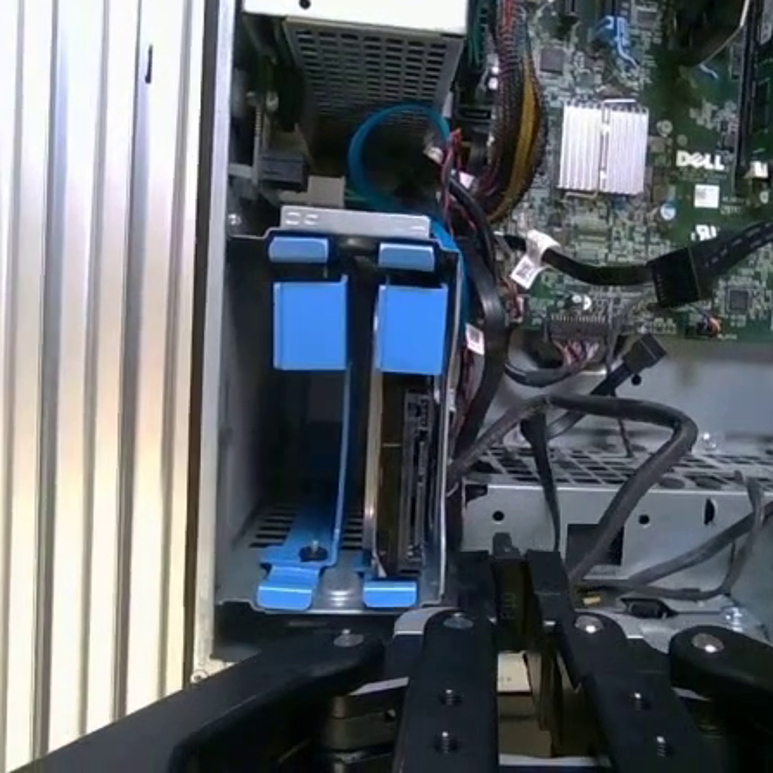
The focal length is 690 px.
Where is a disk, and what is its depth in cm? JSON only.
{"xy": [402, 460], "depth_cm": 21.4}
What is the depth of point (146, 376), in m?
0.35
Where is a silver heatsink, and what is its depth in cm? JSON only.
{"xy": [602, 144], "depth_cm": 33.7}
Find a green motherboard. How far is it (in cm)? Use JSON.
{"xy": [711, 125], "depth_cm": 35.0}
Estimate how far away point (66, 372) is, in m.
0.34
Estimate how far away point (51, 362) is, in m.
0.34
